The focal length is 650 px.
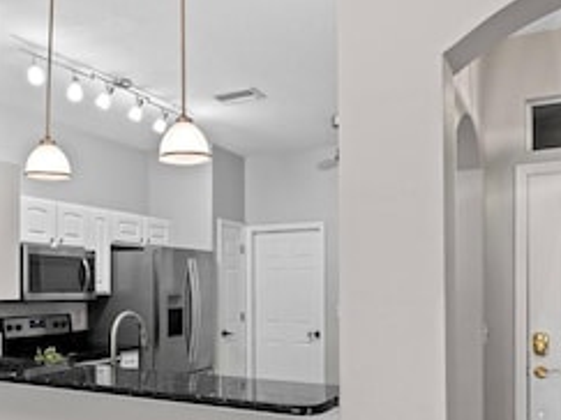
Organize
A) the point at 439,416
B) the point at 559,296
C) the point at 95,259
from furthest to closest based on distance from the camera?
the point at 95,259
the point at 559,296
the point at 439,416

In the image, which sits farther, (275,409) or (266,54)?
(266,54)

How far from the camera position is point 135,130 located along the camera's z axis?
5.42 m

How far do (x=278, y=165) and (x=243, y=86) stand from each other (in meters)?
2.05

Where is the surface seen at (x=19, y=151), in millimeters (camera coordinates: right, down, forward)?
(-1985, -434, 4775)

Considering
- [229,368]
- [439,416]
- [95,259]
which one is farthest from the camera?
[229,368]

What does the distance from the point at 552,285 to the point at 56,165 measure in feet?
9.01

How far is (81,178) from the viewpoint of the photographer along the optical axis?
528cm

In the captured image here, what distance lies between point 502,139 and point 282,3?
154cm

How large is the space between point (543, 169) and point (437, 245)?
2.18m

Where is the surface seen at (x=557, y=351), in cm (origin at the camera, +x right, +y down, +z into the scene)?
(153, 81, 372)

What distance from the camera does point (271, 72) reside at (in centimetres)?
421

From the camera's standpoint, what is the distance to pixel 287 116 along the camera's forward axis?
17.1ft

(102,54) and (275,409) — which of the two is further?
(102,54)

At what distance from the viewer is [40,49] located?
3.72 m

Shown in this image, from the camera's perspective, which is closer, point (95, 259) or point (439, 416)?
point (439, 416)

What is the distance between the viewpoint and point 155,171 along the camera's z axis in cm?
613

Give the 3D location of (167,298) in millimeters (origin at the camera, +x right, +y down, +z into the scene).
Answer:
(-947, 744, 5201)

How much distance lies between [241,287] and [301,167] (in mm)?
1304

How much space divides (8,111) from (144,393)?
131 inches

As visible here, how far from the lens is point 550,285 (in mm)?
3764

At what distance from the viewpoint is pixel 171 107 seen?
4.84 meters

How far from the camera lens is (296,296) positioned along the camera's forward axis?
6.25 m
